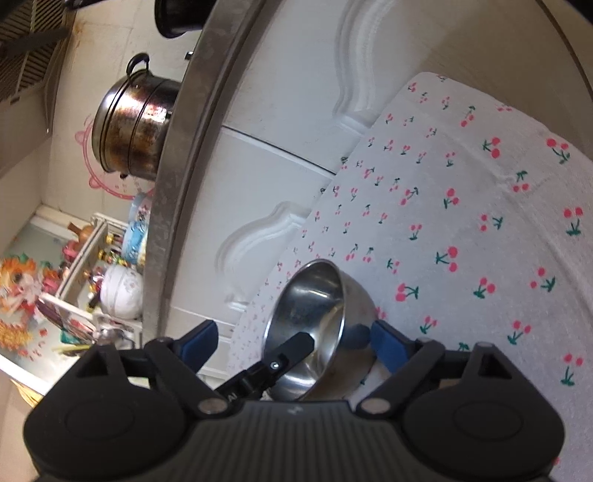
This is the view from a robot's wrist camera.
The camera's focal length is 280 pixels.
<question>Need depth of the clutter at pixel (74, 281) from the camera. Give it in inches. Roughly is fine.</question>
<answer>24</answer>
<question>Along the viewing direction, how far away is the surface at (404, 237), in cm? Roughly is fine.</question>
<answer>16</answer>
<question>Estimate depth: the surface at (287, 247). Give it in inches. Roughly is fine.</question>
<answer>15</answer>
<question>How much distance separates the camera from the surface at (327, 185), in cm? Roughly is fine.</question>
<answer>32</answer>
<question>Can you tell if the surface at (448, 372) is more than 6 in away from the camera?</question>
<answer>No</answer>
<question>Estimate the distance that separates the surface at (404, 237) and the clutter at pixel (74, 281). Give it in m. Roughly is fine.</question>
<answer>0.82</answer>
